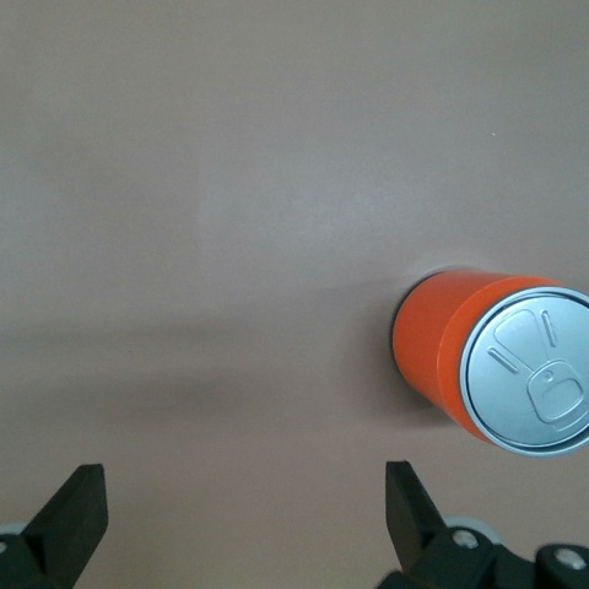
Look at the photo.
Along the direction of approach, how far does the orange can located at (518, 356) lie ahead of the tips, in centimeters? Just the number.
28.5
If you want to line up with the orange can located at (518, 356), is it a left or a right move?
right
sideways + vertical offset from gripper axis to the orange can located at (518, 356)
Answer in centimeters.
right by 24.4, down by 3.1
